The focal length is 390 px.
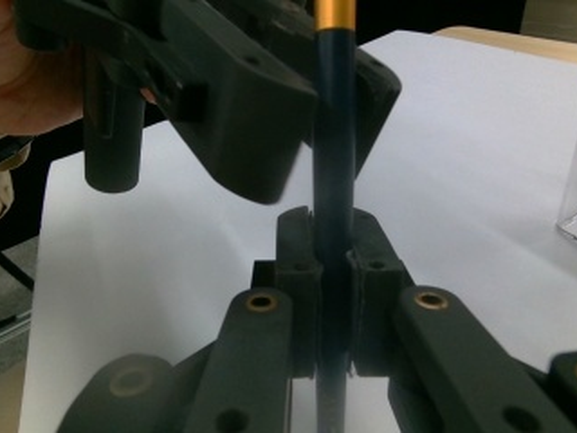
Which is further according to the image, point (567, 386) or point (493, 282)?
point (493, 282)

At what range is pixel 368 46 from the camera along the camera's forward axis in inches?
21.15

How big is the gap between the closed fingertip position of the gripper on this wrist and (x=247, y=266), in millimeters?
146

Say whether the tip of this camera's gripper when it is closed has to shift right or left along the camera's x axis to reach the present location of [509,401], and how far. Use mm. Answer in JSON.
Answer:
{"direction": "right", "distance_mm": 17}

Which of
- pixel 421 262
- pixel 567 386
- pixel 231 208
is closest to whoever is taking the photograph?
pixel 567 386

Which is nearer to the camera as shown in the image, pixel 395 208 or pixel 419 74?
pixel 395 208

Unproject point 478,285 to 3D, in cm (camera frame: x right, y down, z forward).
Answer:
(9.9, 3.6, 20.2)

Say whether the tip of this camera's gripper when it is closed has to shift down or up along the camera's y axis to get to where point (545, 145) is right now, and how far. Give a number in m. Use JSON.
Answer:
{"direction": "up", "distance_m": 0.058}

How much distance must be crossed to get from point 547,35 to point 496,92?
4.782 feet

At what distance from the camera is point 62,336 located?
24.0 cm

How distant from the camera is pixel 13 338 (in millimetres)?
1187

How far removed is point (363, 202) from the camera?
0.28 metres

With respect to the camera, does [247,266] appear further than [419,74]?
No

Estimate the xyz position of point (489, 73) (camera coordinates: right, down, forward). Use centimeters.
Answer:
(20.2, -14.4, 39.0)

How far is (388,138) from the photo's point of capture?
33.6cm

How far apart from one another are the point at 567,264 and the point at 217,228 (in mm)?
216

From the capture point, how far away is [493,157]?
283 mm

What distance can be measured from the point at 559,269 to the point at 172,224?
255 mm

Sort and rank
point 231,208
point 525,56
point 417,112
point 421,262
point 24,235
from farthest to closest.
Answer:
point 24,235 → point 525,56 → point 417,112 → point 231,208 → point 421,262

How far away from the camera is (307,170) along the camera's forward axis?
325 millimetres

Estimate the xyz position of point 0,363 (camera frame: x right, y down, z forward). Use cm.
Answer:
(-83.0, 42.5, 112.7)

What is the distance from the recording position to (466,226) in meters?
0.24

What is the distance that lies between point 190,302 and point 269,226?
7.6cm

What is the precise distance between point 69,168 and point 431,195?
386 millimetres

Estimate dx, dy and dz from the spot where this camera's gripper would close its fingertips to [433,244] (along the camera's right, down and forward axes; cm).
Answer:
(7.6, 1.0, 11.8)

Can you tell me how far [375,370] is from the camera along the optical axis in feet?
0.25

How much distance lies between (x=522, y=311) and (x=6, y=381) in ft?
1.24
